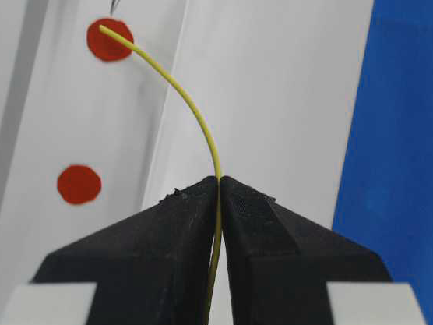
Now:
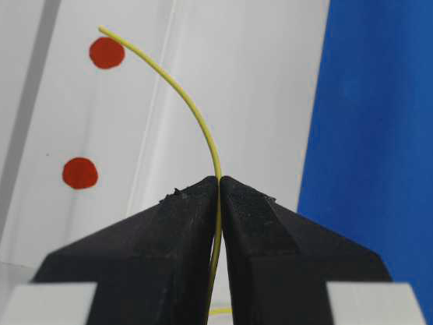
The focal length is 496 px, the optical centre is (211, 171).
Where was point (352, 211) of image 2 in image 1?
out of view
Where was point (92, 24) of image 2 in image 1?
[60, 148]
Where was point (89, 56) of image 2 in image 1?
[58, 189]
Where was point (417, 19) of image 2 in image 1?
out of view
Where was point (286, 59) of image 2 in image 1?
[303, 171]
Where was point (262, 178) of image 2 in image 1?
hidden
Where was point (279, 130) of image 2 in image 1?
hidden
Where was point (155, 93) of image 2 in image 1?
hidden
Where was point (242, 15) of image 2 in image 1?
[250, 117]
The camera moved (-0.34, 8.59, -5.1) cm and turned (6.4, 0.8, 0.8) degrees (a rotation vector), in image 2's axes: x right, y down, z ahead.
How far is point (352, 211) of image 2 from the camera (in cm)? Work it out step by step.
In image 1: out of view, so can't triangulate
Estimated depth ≈ 27.5 cm
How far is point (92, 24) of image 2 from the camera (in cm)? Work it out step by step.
In image 1: (60, 148)
Lens distortion: small
Without the rotation = (60, 148) rotated by (-6.4, -0.8, -0.8) degrees = (52, 206)
Disparity in y = 206 - 24 = 182 px
Pixels from centre = 206 - 171 = 35 px
Depth = (focal length · move down - pixels from centre · move ahead) / disparity = (496 · 8.59 - 35 · (-5.1)) / 182 = (4260.64 - (-178.5)) / 182 = 4439.14 / 182 = 24.4 cm
